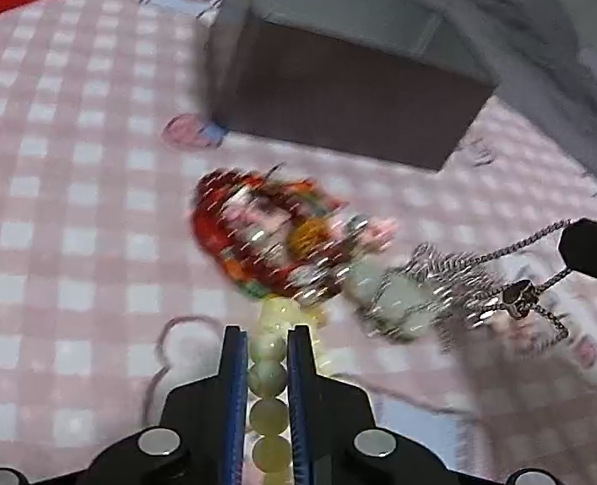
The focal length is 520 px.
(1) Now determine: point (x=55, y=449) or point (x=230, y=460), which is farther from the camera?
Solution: point (x=55, y=449)
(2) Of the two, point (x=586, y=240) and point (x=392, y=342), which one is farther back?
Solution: point (x=392, y=342)
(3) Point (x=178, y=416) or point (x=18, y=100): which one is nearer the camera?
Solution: point (x=178, y=416)
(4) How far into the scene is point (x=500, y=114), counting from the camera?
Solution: 41.2cm
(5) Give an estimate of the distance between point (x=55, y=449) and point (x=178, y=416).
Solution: 7.1cm
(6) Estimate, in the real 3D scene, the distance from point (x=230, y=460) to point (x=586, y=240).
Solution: 14.4cm
